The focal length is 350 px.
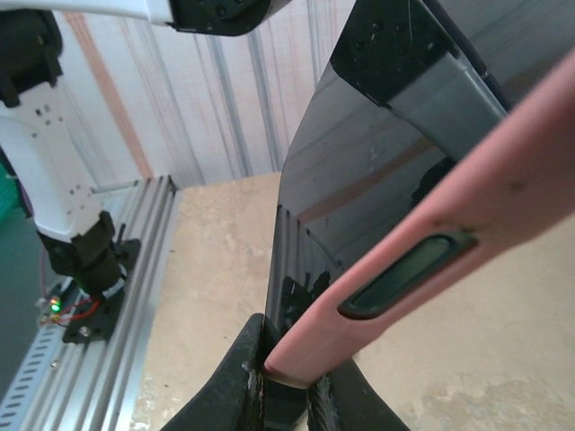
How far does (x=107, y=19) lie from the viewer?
2.005 feet

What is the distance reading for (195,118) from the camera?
0.739m

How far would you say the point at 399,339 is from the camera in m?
0.427

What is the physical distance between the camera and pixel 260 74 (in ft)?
2.267

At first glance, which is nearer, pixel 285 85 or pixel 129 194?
pixel 285 85

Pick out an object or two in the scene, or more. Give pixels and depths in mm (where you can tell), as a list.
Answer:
- pink case [431, 260]: 51 mm
- glossy phone [359, 171]

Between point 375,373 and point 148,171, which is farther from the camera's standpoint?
point 148,171

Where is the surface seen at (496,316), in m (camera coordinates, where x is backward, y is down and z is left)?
(-0.430, 0.127, -0.259)

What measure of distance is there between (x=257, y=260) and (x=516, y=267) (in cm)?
37.0

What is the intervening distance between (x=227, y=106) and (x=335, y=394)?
72.4 centimetres

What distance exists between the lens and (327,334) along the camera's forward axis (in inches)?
2.51

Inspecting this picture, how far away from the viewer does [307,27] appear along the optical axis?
0.643 meters

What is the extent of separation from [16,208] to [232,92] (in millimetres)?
556

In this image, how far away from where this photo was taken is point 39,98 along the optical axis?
0.339 m

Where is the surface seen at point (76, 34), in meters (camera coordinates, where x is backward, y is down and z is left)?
(-0.621, -0.317, 0.370)

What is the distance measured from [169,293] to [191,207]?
0.211m

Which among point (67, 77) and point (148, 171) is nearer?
point (67, 77)

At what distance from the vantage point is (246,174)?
32.73 inches
